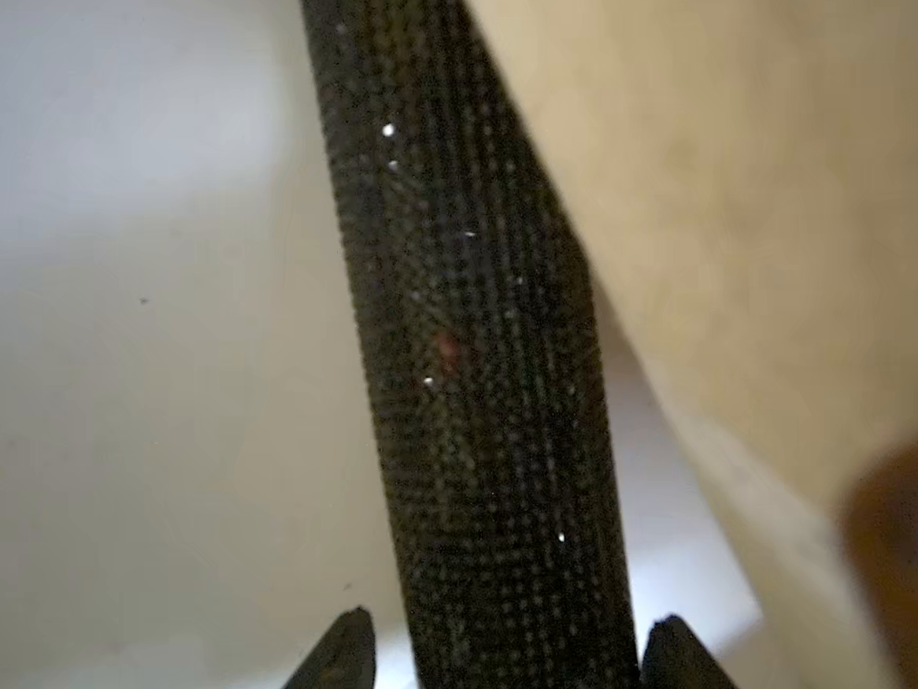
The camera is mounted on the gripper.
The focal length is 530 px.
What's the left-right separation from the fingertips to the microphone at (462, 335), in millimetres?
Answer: 5mm left
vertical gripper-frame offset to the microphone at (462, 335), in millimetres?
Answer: 58mm up
